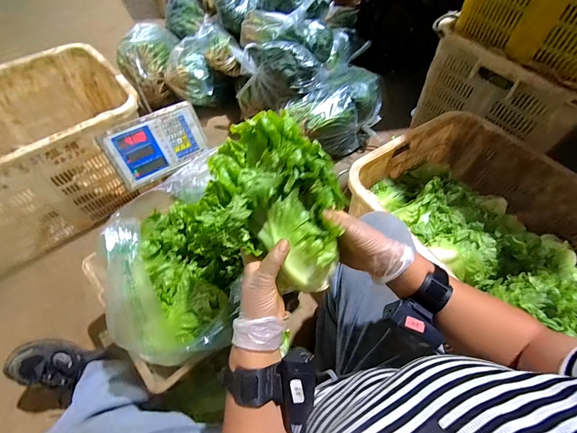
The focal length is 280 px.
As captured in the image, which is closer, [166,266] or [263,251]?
[263,251]

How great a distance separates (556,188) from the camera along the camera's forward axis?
710mm

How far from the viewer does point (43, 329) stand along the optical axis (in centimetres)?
78.3

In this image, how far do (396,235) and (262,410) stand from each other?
360 millimetres

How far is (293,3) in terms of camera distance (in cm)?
101.3

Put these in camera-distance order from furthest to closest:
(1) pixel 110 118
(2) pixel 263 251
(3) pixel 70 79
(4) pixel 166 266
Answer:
1. (3) pixel 70 79
2. (1) pixel 110 118
3. (4) pixel 166 266
4. (2) pixel 263 251

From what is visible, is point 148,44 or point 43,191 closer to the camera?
point 43,191

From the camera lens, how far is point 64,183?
2.677 feet

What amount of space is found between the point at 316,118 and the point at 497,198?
612mm

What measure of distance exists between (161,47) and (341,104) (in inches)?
31.23

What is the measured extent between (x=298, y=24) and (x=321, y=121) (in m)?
0.34

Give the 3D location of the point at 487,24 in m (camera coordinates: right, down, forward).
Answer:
(0.506, -0.488, 0.722)

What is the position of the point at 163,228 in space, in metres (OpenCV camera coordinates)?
(-0.289, 0.028, 0.653)

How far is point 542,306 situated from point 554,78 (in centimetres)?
50.8

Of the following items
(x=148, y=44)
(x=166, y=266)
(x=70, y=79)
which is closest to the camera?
(x=166, y=266)

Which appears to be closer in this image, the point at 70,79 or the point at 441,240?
the point at 441,240

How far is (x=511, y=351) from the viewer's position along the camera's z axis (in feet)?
1.05

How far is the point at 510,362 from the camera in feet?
1.04

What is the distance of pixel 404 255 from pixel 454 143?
0.67 m

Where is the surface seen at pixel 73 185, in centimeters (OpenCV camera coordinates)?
(-63.4, -9.1, 83.8)

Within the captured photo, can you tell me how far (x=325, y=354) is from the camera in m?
0.62

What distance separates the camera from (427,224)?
68.9cm

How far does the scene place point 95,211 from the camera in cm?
93.3
